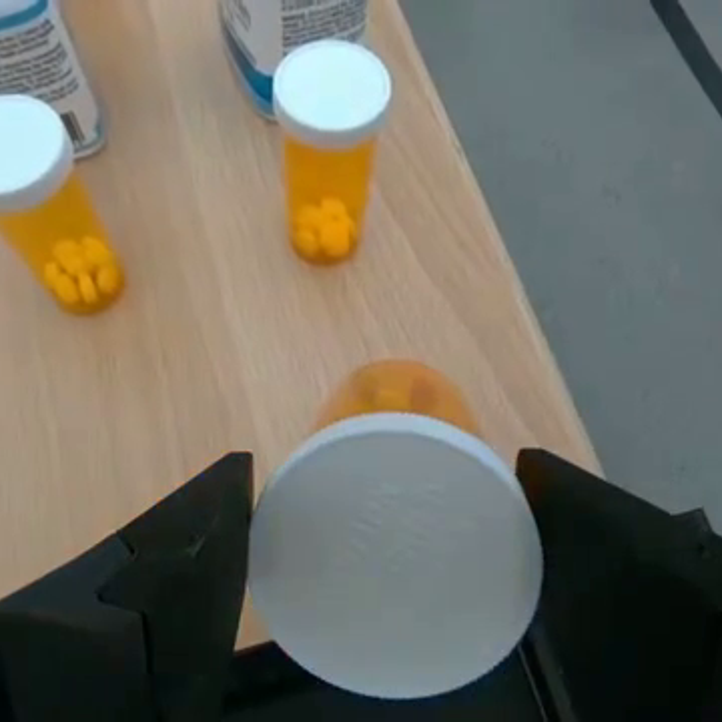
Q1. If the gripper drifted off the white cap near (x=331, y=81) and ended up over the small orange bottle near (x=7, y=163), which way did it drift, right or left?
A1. left

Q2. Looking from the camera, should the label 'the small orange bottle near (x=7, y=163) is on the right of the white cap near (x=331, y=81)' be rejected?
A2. yes

